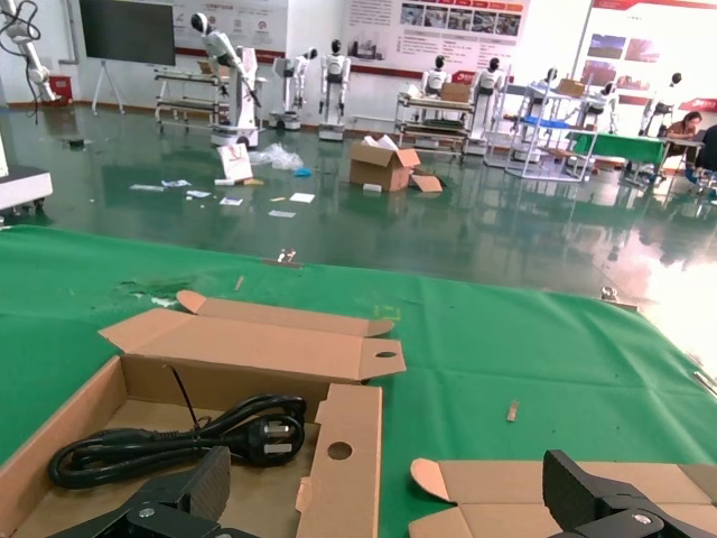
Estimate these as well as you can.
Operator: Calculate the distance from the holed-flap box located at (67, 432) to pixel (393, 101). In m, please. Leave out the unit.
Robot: 6.01
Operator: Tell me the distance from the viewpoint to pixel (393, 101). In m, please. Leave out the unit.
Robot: 5.82
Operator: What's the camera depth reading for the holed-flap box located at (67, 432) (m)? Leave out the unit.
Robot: 0.35
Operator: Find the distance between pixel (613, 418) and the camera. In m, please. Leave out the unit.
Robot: 0.49
